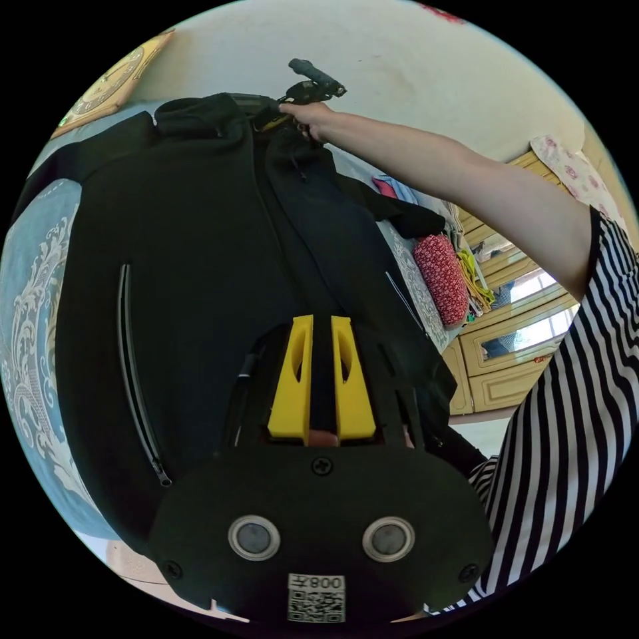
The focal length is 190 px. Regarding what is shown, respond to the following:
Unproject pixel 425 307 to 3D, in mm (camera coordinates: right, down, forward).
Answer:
(398, -77, 667)

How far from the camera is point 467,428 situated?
5.120 ft

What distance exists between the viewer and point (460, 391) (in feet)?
5.591

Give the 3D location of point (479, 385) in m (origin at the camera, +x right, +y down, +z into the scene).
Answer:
(1.681, 0.633, 1.540)

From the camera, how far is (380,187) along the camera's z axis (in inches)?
34.96

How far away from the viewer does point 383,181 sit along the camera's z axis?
866 mm

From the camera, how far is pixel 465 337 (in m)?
1.624

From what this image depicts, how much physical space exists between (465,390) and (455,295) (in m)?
1.615

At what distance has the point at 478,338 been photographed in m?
1.526

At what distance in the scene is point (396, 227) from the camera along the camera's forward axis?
0.790 m

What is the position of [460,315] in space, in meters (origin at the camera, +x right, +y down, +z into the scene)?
(0.616, -0.050, 0.712)

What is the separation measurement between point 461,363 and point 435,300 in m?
1.426

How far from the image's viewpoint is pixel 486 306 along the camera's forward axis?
94.0 centimetres

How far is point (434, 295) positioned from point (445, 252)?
20.7 centimetres

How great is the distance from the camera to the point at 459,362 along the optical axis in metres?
1.685
